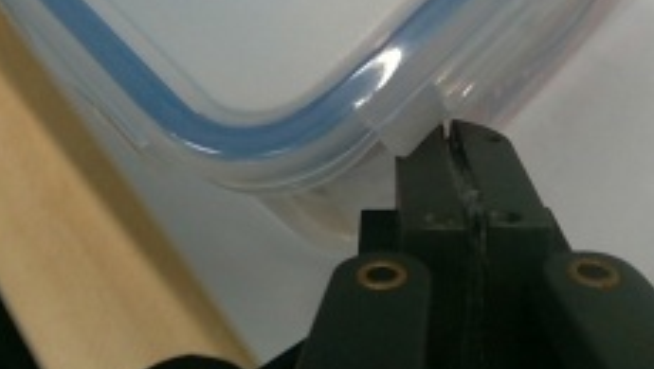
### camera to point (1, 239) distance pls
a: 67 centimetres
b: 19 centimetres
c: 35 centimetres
b

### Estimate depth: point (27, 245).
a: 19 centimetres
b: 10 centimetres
a

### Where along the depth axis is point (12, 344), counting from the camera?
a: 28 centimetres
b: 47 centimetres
a

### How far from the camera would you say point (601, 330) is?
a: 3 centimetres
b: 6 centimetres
b

